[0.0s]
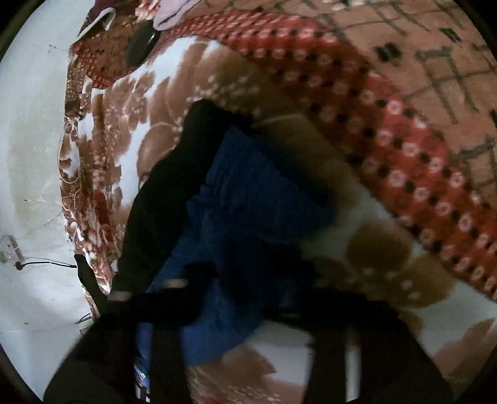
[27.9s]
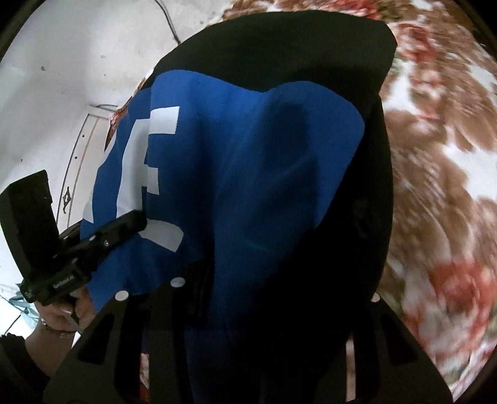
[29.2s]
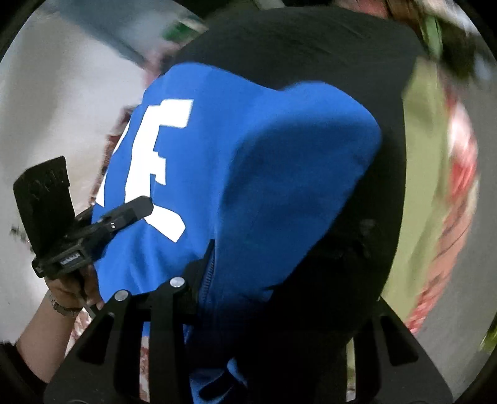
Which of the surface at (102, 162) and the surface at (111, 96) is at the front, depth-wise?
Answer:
surface at (111, 96)
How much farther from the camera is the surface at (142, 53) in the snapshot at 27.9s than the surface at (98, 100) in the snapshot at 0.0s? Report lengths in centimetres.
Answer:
26.8
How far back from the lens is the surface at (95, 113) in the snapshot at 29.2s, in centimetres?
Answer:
63.4
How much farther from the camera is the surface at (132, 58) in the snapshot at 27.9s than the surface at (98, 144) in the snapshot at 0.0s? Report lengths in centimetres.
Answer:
26.9
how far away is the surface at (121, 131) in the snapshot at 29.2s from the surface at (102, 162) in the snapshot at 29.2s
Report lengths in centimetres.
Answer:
19.2
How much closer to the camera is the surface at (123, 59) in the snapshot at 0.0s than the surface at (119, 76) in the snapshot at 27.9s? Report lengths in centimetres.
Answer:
41.4
